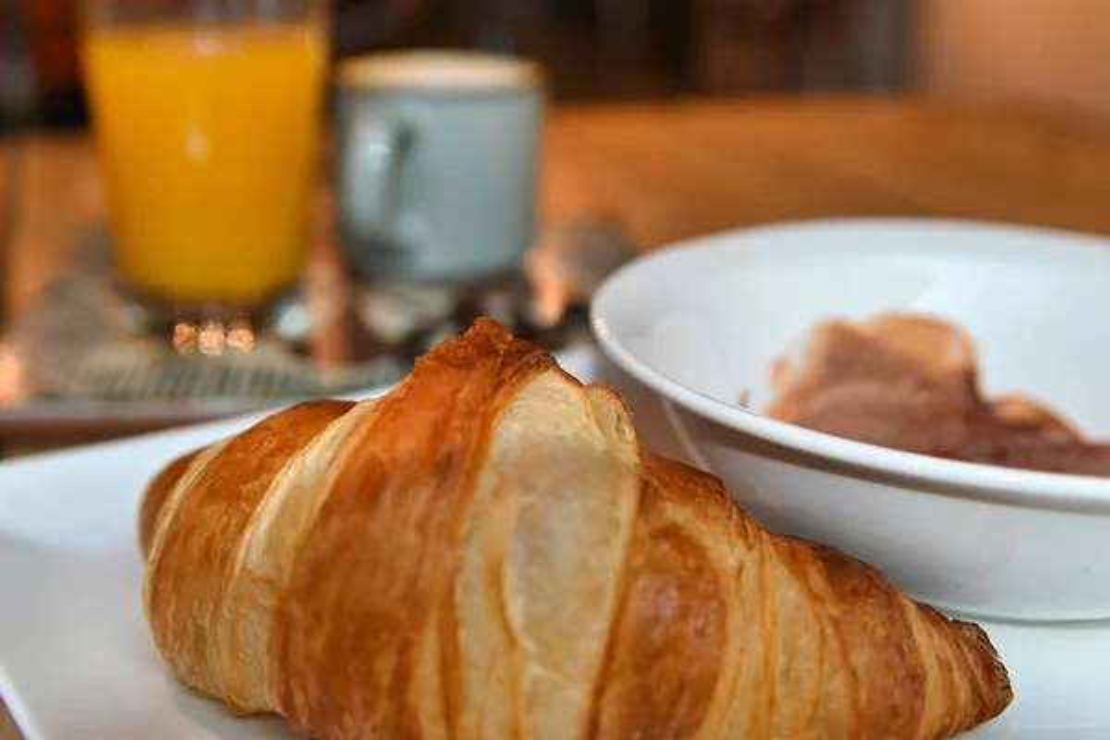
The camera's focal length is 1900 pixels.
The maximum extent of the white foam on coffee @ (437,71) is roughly 0.077 m.
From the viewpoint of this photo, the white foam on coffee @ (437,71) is 0.737 m away.
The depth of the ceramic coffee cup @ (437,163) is 0.685 m.
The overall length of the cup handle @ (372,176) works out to 0.045 m.
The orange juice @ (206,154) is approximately 0.075 m in width.
